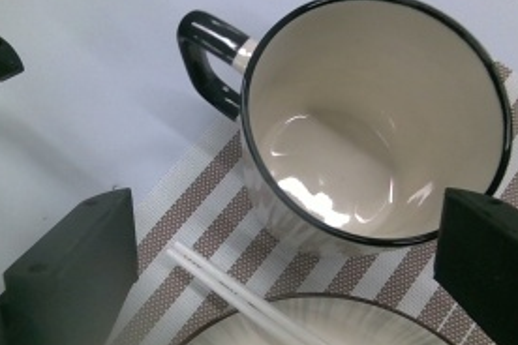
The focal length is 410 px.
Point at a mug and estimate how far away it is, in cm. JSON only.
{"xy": [368, 109], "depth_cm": 21.5}
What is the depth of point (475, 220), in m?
0.081
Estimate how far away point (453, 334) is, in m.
0.208
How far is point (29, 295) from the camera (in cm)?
6.2
